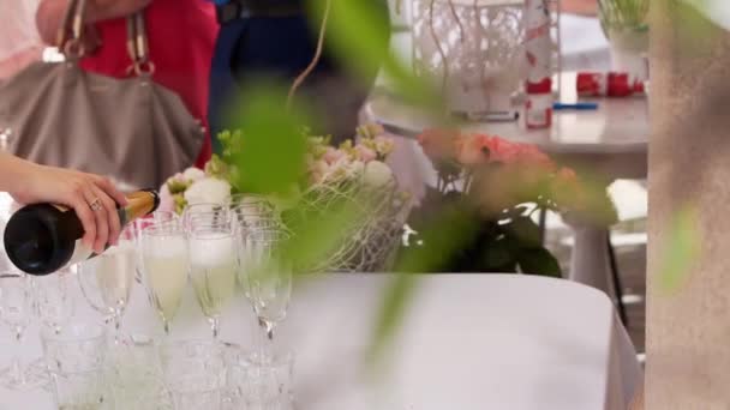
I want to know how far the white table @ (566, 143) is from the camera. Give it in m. 3.170 metres
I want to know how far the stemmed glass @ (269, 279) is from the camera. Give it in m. 2.218 metres
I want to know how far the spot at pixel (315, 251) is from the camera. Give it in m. 1.811 metres
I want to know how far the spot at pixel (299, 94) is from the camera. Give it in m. 1.794 metres
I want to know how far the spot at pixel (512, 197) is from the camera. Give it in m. 1.879 metres
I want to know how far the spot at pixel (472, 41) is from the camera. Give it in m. 1.919 metres
